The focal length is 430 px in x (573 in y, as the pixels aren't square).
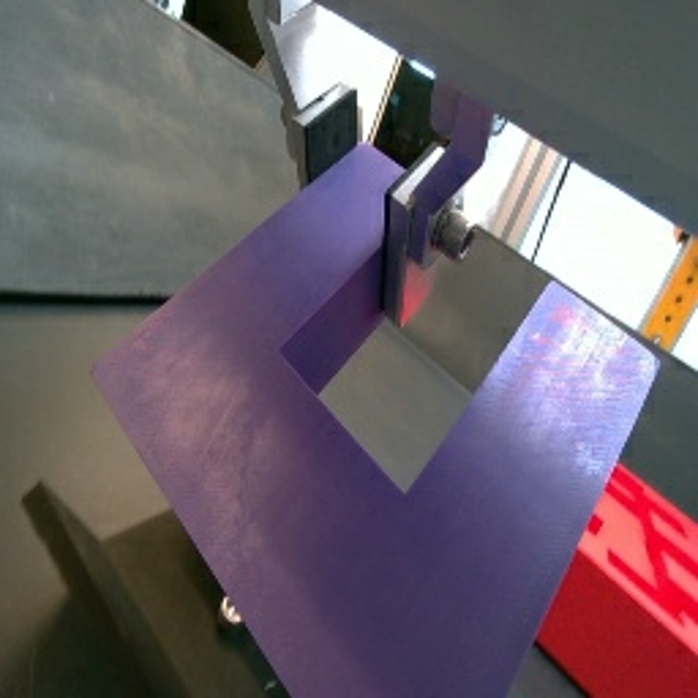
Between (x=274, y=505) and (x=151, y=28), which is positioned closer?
(x=274, y=505)

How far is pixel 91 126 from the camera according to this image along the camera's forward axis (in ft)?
0.986

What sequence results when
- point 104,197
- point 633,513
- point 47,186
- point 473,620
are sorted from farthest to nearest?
point 633,513
point 104,197
point 47,186
point 473,620

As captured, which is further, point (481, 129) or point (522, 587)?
point (481, 129)

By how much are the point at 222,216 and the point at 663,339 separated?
20.56 inches

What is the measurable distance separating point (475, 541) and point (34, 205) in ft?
0.956

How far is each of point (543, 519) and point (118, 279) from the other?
0.294 meters

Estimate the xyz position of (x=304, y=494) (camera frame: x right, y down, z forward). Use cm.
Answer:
(-0.8, 2.2, 8.6)

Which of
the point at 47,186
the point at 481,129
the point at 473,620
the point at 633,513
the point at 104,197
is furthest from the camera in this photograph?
the point at 633,513

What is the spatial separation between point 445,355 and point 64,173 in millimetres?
440

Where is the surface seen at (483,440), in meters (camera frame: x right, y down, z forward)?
(0.031, 0.015, 0.091)

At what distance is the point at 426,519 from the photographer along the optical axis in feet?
0.273

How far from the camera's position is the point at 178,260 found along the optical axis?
34.1cm

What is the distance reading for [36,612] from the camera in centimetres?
13.8

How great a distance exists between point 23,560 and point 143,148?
260 millimetres

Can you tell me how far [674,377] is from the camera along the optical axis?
0.469 meters

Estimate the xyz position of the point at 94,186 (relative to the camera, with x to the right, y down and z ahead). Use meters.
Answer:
(-0.172, -0.084, 0.293)

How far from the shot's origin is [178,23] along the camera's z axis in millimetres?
397

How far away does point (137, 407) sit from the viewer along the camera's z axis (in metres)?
0.096

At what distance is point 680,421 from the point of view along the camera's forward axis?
46.1 cm

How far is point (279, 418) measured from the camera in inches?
3.70

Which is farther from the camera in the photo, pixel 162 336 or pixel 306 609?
pixel 162 336
